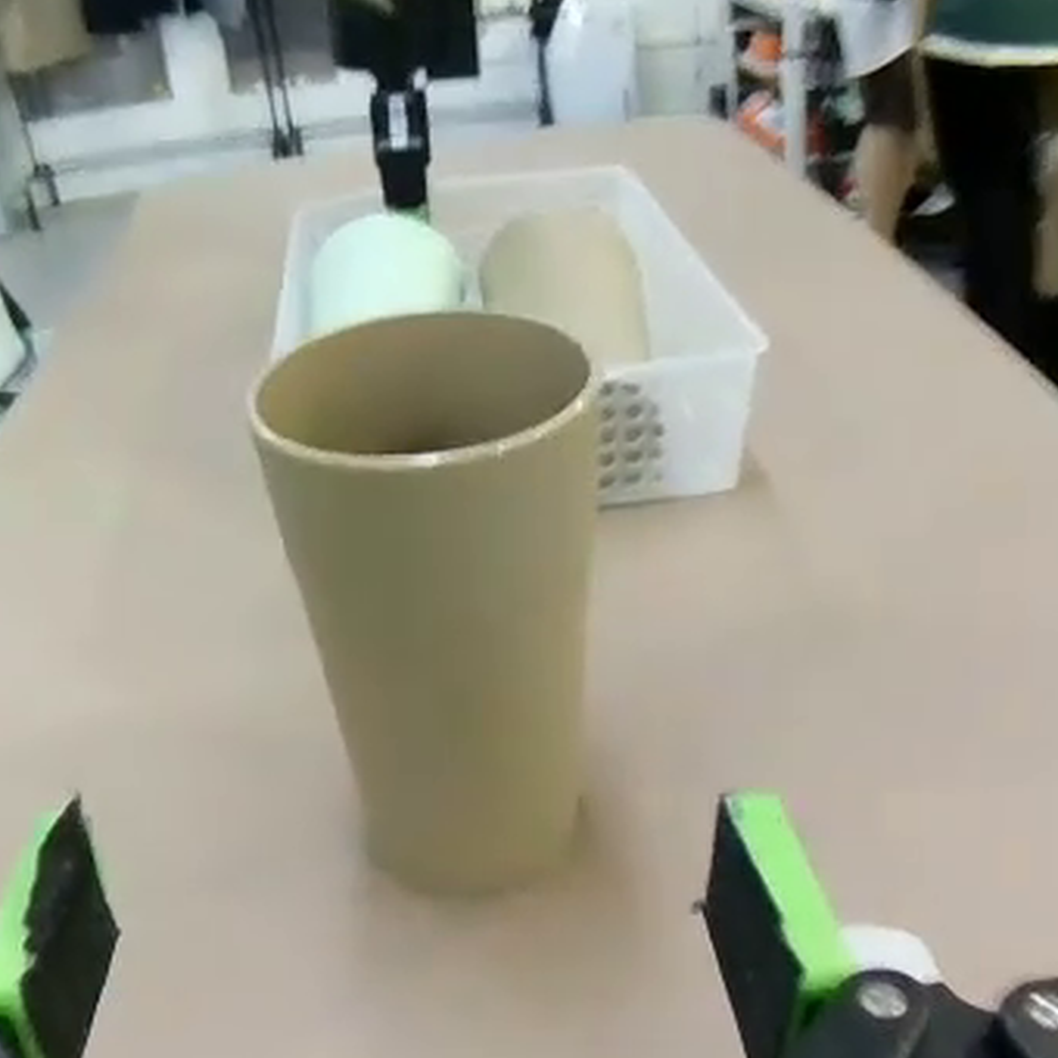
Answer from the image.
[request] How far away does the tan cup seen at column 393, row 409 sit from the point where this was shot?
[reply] 30.7 centimetres.
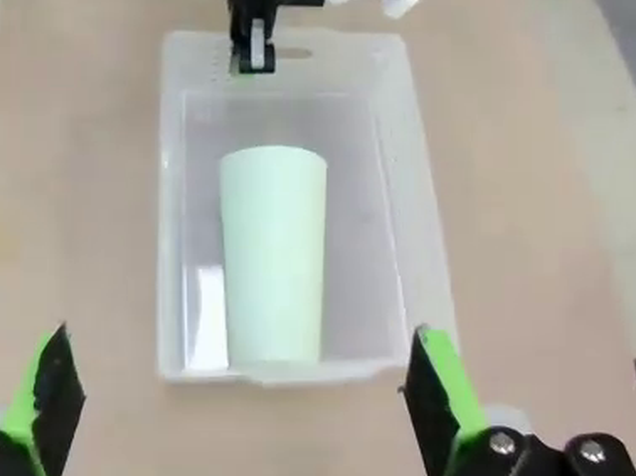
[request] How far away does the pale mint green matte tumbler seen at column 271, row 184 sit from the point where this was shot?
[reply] 42.9 centimetres.
